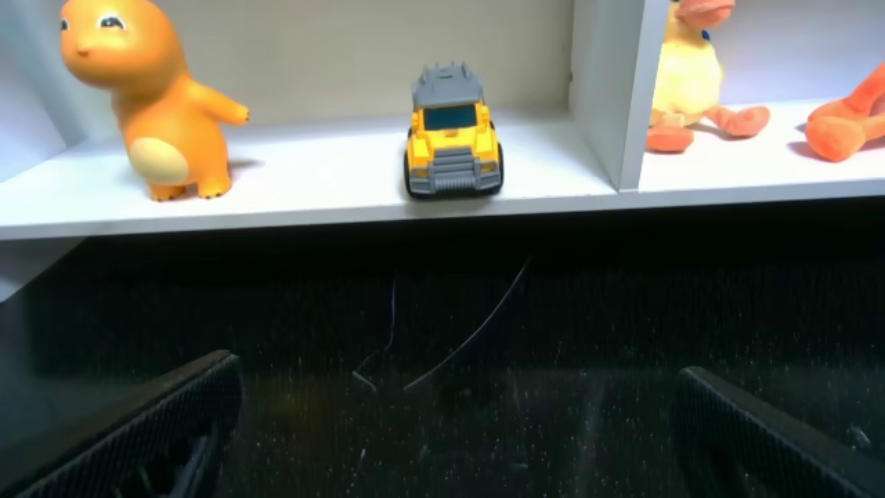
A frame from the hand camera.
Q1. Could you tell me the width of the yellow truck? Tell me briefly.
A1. Maybe 2 inches.

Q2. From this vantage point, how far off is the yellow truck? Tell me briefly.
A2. Somewhere near 10 inches.

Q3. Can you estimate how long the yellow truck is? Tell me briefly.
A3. 3 inches, roughly.

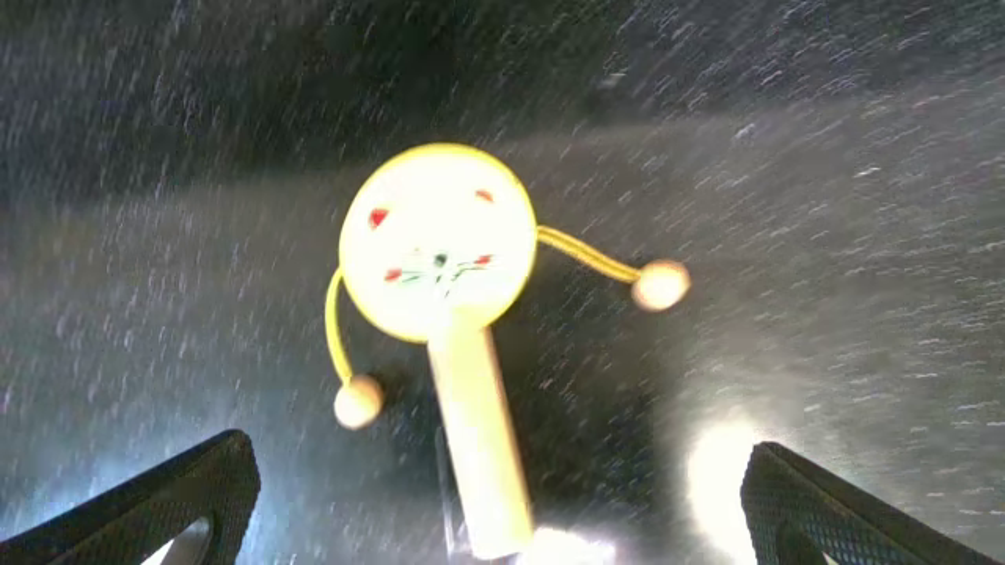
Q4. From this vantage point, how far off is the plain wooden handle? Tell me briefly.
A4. Somewhere near 5 inches.

